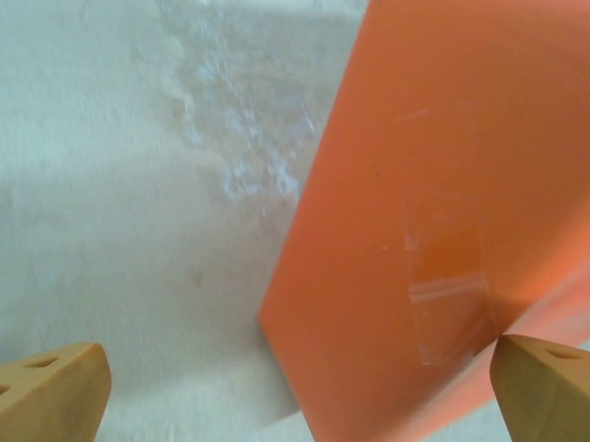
depth to the spot at pixel (171, 249): 0.17 m.
the spot at pixel (214, 151) camera depth: 0.19 m.
less depth (the spot at pixel (462, 56) vs the spot at pixel (3, 2)): The spot at pixel (462, 56).
viewer distance to the spot at pixel (57, 359): 0.08 m.
the spot at pixel (317, 9) depth from viewpoint: 0.26 m.
the spot at pixel (553, 2) depth from viewpoint: 0.06 m.
